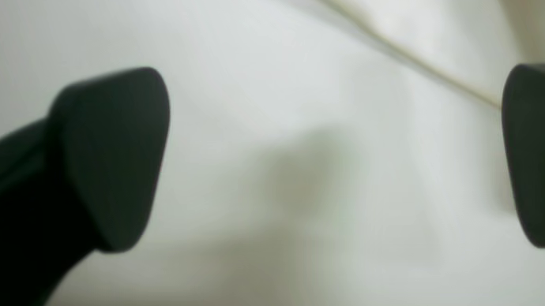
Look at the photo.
How far away does point [233, 63] sit from the point where this was shot? No need to be exact. Don't use digits. Answer: Two hundred eighteen millimetres.
Give me the direct distance from point [395, 265] to point [443, 209]. No need to be exact. Don't use digits. Answer: Thirty-four millimetres.
How far does point [233, 63] sit from point [540, 278]? No need to be exact. Don't use digits. Answer: One hundred seventy-one millimetres.
How far does the camera sit from point [540, 278]? No need to be exact. Don't use digits. Answer: One hundred sixty-seven millimetres.
I'm checking: point [443, 209] further than 390 millimetres from the camera? Answer: No.
